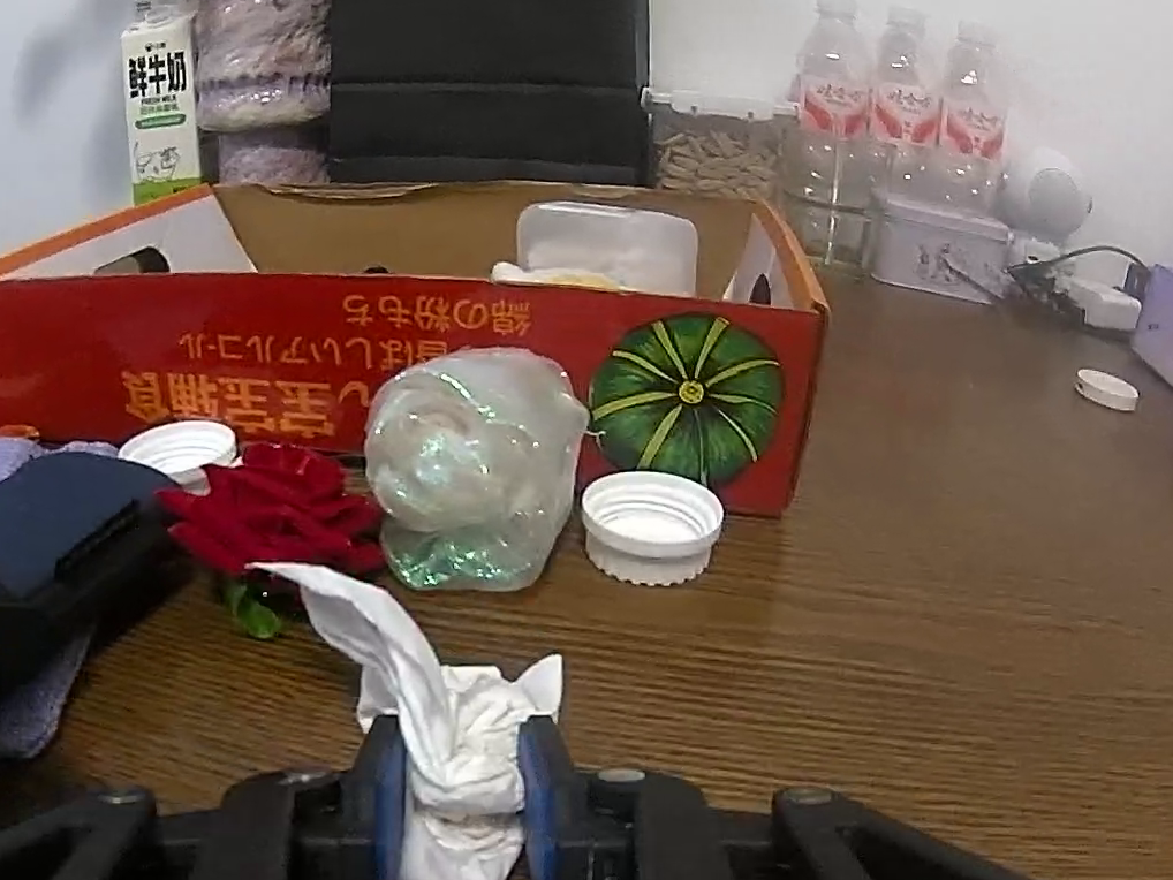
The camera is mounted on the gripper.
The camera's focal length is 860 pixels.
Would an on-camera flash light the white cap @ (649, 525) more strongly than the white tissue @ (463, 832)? no
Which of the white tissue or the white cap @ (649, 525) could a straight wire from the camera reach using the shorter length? the white tissue
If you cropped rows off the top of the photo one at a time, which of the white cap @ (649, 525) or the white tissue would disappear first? the white cap
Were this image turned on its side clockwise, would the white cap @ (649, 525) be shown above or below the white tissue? below
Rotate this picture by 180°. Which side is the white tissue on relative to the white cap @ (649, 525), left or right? right
